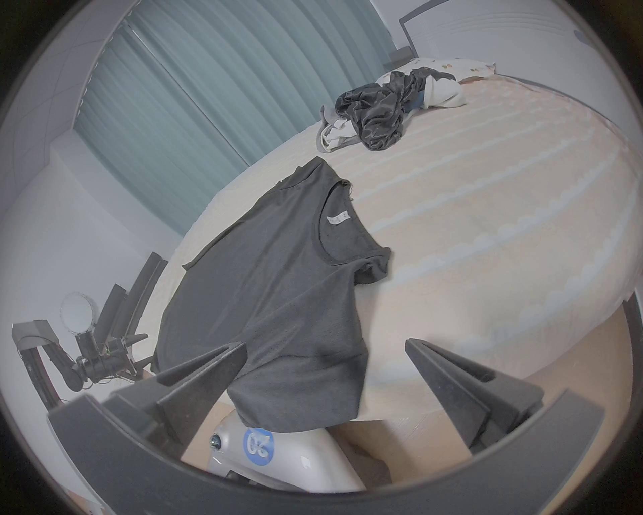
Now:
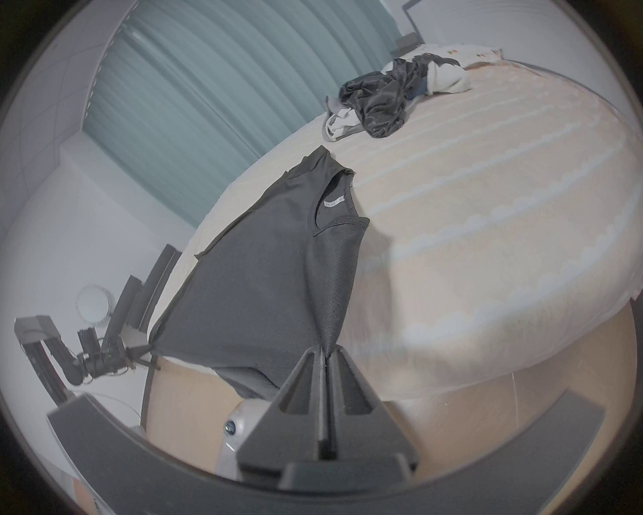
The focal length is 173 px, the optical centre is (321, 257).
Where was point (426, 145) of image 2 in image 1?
[426, 160]
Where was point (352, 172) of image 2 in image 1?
[348, 183]
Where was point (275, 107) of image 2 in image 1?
[266, 116]
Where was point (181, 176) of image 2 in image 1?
[169, 182]
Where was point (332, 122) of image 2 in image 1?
[327, 132]
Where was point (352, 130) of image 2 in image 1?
[347, 142]
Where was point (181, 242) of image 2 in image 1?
[167, 250]
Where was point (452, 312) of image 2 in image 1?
[467, 335]
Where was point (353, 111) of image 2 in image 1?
[349, 122]
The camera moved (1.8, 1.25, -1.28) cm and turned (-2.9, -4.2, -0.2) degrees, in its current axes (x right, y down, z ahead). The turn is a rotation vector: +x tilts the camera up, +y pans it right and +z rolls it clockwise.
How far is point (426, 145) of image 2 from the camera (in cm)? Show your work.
In image 1: (426, 160)
Lens distortion: too large to triangulate
Estimated depth ≈ 22.1 cm
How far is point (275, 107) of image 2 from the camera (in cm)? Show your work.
In image 1: (266, 116)
Lens distortion: too large to triangulate
Estimated depth ≈ 119.9 cm
